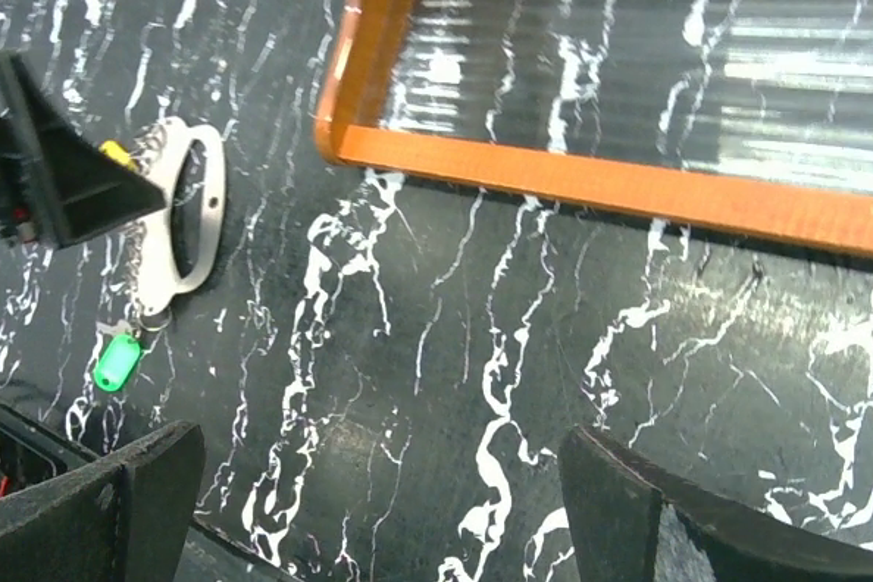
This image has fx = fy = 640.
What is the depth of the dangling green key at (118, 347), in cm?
47.8
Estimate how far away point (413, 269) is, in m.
0.357
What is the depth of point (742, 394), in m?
0.270
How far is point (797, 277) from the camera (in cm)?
26.4
